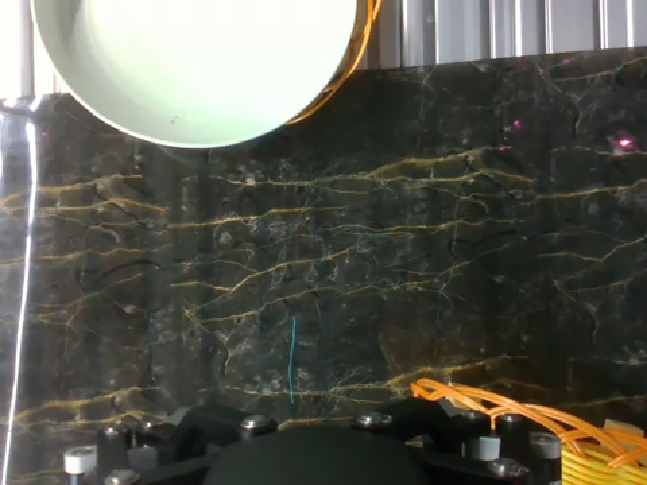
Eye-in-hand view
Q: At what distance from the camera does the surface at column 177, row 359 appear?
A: 16.7 in
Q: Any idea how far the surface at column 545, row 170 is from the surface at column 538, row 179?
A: 0.3 in
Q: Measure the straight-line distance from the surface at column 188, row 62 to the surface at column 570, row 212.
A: 11.1 in
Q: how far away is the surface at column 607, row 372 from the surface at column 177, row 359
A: 11.8 in
